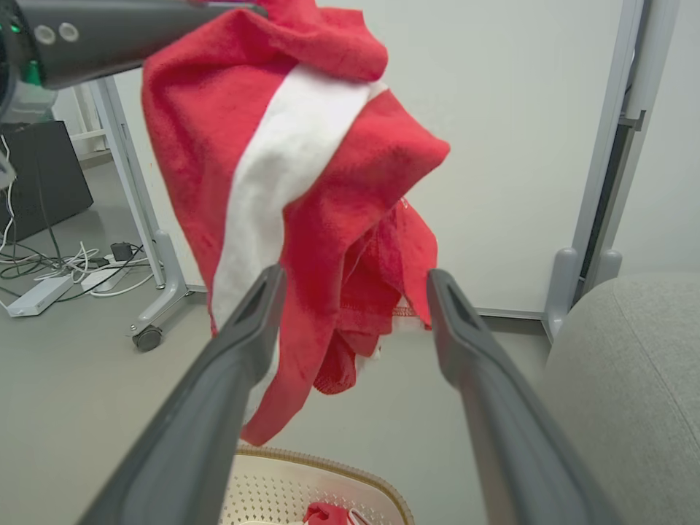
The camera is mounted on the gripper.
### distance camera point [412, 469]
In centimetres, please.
57.3 cm

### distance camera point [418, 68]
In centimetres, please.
60.6 cm

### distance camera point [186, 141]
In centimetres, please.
11.7 cm

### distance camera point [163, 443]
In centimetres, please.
5.8 cm

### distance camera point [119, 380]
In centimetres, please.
79.7 cm

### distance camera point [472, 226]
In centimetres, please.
72.0 cm

